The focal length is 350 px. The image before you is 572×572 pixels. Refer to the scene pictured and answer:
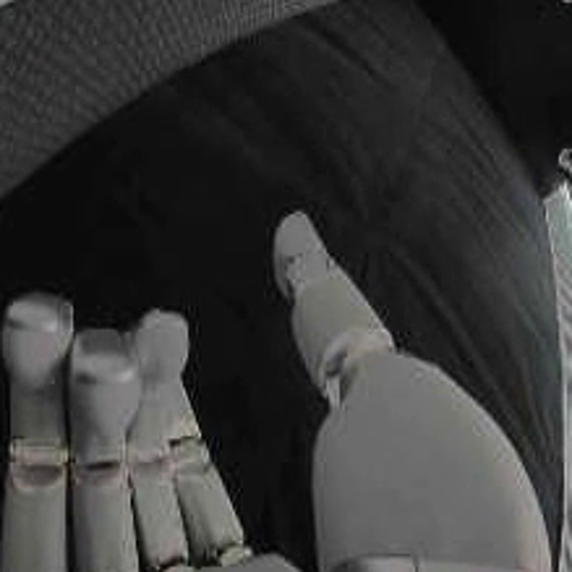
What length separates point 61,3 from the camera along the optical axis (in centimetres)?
14.5

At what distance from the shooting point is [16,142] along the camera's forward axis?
0.586ft

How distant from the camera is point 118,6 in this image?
190mm

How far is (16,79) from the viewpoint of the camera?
5.84 inches

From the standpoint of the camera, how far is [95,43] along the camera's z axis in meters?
0.194

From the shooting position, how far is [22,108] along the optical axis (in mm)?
166

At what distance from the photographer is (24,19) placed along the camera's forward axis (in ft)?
0.423
